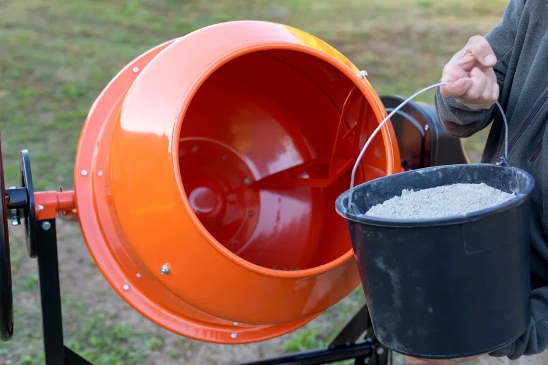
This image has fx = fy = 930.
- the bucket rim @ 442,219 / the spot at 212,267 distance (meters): 0.45
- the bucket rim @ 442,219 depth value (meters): 1.17
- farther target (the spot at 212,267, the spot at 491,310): spot at 212,267
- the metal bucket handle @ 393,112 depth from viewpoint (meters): 1.30
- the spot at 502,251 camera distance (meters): 1.22
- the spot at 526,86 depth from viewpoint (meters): 1.42
